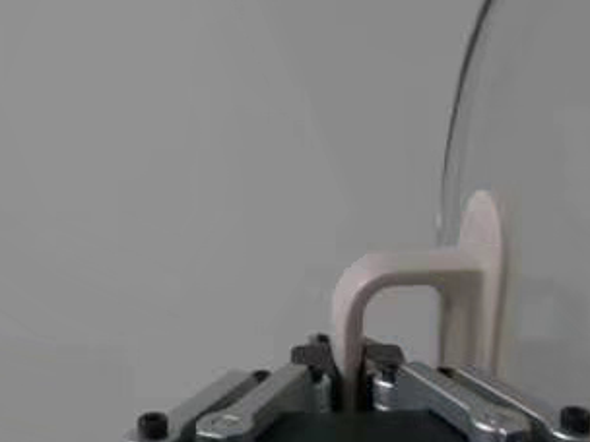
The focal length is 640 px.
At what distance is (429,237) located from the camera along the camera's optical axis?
624 millimetres

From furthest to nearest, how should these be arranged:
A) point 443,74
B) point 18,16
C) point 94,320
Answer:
point 94,320 > point 18,16 > point 443,74

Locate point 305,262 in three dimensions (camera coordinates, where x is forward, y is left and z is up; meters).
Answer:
(0.648, -0.011, -0.042)

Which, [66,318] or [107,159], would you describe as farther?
[66,318]

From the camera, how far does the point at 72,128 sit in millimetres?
639

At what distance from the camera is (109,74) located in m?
0.61

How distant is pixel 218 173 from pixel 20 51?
0.744 feet

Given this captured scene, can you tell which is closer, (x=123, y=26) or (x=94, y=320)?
(x=123, y=26)

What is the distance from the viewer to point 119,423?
740 mm

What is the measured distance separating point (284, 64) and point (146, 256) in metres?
0.25

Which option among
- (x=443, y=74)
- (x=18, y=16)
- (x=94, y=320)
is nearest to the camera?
(x=443, y=74)

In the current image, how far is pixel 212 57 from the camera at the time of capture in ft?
1.94

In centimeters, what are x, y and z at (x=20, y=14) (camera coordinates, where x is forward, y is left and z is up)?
(60.9, 26.3, 19.8)

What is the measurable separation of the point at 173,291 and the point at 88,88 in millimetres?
225

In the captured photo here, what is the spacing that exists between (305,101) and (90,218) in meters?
0.26

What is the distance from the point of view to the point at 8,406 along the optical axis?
75.2 centimetres

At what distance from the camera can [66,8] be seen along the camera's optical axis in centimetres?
60.0

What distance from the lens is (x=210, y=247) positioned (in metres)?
0.66

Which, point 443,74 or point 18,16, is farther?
point 18,16

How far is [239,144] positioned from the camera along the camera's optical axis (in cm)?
61.5

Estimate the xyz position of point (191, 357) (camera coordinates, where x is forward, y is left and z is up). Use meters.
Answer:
(0.704, 0.113, -0.149)

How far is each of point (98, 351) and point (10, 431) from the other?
160 mm

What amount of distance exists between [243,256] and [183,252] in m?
0.06
